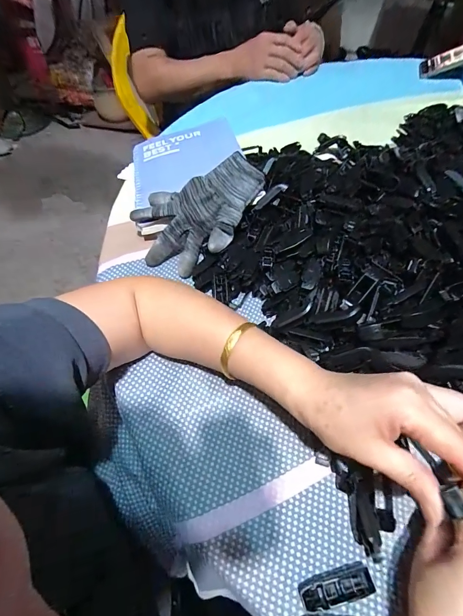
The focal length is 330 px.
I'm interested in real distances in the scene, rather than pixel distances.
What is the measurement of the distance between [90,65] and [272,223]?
2.551 metres

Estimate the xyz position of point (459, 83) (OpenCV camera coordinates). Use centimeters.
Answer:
(51.4, -50.7, 77.3)

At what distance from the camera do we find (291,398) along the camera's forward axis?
24.3cm

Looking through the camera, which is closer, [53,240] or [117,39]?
[117,39]

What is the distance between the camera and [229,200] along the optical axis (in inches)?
16.66

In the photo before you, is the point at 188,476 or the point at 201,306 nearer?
the point at 201,306

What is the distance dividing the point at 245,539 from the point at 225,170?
410 millimetres

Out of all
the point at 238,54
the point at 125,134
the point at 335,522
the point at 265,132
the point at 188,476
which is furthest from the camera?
the point at 125,134

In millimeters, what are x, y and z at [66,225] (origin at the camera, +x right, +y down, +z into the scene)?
(-1028, -509, 2007)

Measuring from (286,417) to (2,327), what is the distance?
0.260 metres

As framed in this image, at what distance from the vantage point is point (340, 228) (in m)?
0.380

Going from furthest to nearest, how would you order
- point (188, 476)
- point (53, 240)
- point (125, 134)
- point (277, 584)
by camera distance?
point (125, 134) > point (53, 240) > point (188, 476) > point (277, 584)

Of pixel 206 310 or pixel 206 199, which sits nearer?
pixel 206 310

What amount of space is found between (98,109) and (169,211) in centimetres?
251.8

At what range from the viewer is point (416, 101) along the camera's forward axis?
69.6 centimetres

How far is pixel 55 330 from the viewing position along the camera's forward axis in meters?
0.256

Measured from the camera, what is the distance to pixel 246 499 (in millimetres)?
282

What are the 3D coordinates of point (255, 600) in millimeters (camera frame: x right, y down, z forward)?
(18, 226, 245)

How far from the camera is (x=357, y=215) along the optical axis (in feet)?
1.266

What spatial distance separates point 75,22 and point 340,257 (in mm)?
2719

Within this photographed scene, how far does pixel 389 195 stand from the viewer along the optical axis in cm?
38.4

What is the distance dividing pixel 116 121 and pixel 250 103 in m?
2.017

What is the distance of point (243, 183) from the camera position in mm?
421
